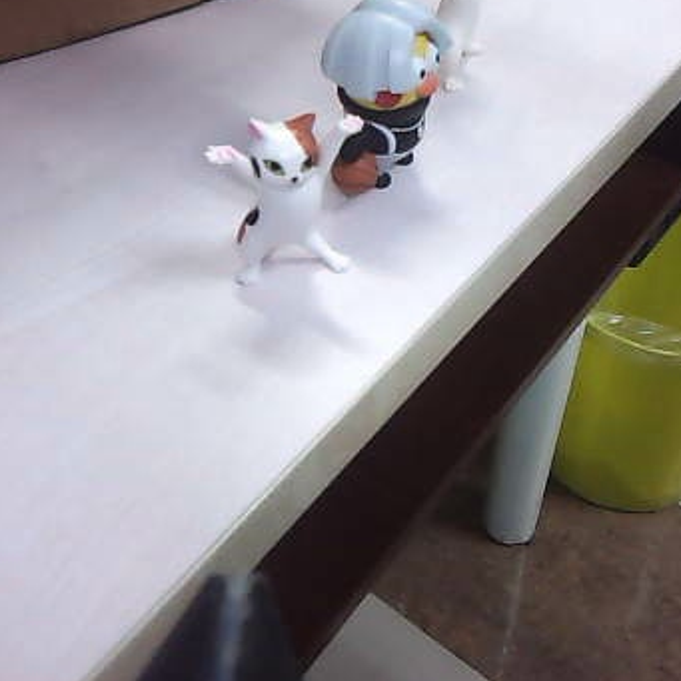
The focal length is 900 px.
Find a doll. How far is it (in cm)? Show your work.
Pixel: (380, 56)
Edge pixels: (340, 187), (403, 0)
Apparent span = √((403 − 340)² + (187 − 0)²) = 197 px
Real span ≈ 6.4 cm
Depth = focal length × real span ÷ apparent span = 900 × 6.4 ÷ 197 = 29.2 cm
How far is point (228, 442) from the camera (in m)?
0.233
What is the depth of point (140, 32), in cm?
39.5
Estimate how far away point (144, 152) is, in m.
0.329
